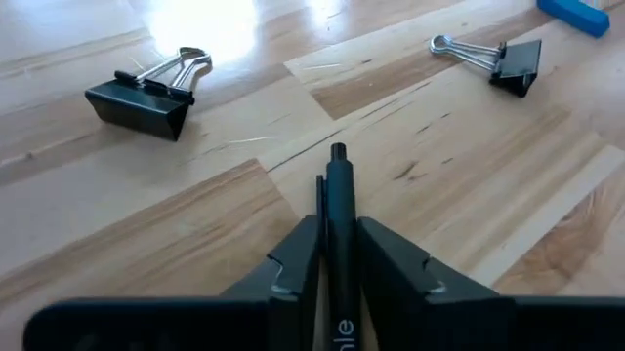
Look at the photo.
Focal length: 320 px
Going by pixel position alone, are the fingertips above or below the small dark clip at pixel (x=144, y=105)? The fingertips appear below the small dark clip at pixel (x=144, y=105) in the photo.
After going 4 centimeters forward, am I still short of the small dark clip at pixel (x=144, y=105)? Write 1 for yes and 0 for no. 0
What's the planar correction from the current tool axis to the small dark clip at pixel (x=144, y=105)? Move the gripper 74 millimeters to the left and 41 millimeters up.
